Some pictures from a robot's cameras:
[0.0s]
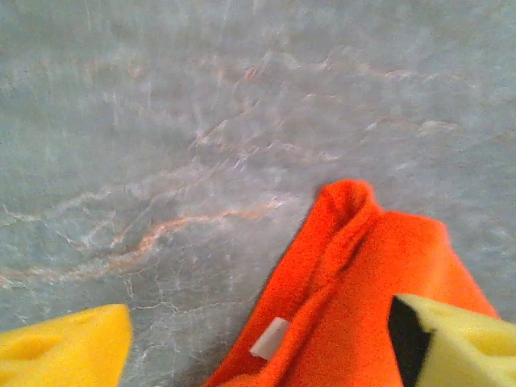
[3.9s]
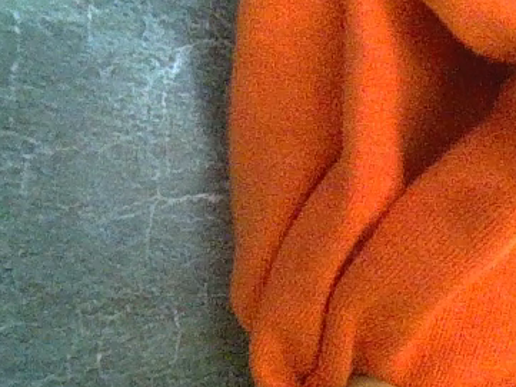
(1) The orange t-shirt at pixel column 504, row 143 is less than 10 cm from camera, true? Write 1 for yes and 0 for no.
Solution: 1
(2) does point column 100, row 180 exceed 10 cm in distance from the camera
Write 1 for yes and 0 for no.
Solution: 0
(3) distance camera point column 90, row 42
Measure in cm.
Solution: 7.5 cm
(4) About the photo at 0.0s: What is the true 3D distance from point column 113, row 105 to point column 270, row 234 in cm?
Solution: 11.9 cm
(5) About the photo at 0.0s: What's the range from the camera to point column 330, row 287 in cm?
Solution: 18.5 cm
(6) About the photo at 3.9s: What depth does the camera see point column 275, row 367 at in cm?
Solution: 8.1 cm
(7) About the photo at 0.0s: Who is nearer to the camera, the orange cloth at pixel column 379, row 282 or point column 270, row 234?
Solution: The orange cloth at pixel column 379, row 282
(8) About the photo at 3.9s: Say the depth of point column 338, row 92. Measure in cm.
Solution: 8.4 cm
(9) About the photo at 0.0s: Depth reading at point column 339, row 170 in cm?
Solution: 21.8 cm
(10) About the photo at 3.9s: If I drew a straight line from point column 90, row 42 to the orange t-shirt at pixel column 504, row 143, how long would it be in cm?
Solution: 5.9 cm
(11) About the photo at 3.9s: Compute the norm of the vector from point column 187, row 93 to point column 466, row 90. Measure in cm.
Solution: 4.6 cm
